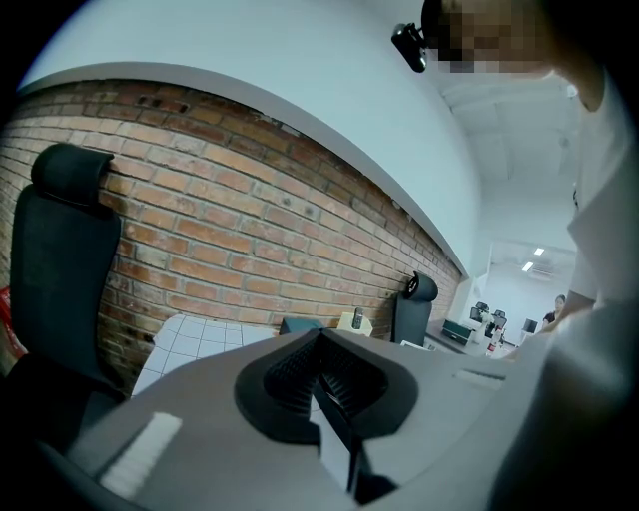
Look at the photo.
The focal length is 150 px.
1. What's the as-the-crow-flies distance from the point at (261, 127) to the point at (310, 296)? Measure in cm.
61.9 centimetres
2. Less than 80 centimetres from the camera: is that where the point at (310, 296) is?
Yes
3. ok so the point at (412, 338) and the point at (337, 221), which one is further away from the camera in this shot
The point at (412, 338)
